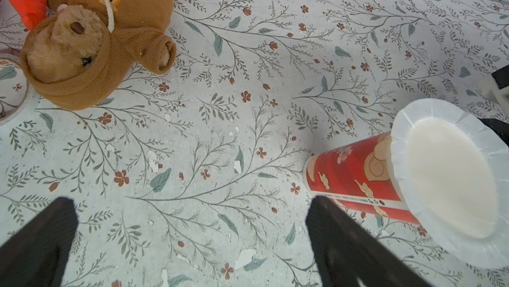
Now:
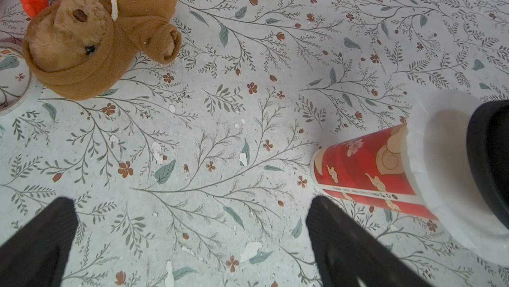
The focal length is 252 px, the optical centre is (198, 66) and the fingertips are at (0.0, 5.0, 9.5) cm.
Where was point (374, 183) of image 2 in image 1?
[362, 189]
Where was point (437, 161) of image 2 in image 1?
[420, 168]
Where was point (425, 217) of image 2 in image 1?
[413, 222]
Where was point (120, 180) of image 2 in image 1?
[116, 189]
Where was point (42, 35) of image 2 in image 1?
[40, 46]
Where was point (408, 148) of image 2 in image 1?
[392, 155]
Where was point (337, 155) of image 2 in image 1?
[328, 162]
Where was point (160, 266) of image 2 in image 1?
[156, 274]
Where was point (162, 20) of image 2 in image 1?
[157, 32]
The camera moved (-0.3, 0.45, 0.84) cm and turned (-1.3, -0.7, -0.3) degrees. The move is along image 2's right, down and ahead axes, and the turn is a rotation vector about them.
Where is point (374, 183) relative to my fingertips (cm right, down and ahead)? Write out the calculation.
Same point in image 1: (362, 189)
Lens distortion: small, but non-square pixels can throw off triangulation
Depth: about 23.6 cm
Right of the camera: about 16.6 cm
Down from the camera: about 10.2 cm
Offset = (right, down, depth) - fingertips = (16.6, 10.2, 23.6) - (0.0, 5.0, 9.5) = (16.6, 5.2, 14.1) cm
Would closing now pinch that exact spot? no
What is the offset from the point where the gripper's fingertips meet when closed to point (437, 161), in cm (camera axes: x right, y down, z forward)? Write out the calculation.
Same point in image 1: (420, 168)
Lens distortion: small
Corrected for the turn = (420, 168) rotated by (1.3, 0.7, 0.3) degrees = (423, 164)
Disparity in x = 423 - 437 = -14 px
Pixels from centre = 423 - 198 = 225 px
Depth = (focal length * move right - pixels from centre * move ahead) / disparity = (252 * (-0.3) - 225 * 0.84) / (-14) = (-75.6 - 189) / (-14) = -264.6 / (-14) = 18.9 cm
Right of the camera: about 18.0 cm
Down from the camera: about 6.7 cm
Offset = (right, down, depth) - fingertips = (18.0, 6.7, 18.9) - (0.0, 5.0, 9.5) = (18.0, 1.7, 9.4) cm
Would closing now pinch that exact spot? no
